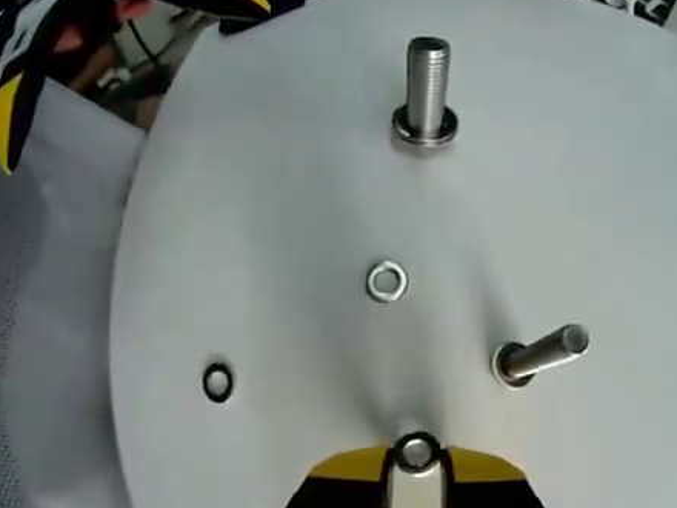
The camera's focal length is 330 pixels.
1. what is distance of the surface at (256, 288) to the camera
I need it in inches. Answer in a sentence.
The camera is 6.2 inches from the surface at (256, 288).
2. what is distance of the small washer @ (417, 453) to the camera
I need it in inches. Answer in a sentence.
The camera is 4.2 inches from the small washer @ (417, 453).
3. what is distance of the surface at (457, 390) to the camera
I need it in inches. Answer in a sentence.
The camera is 4.6 inches from the surface at (457, 390).
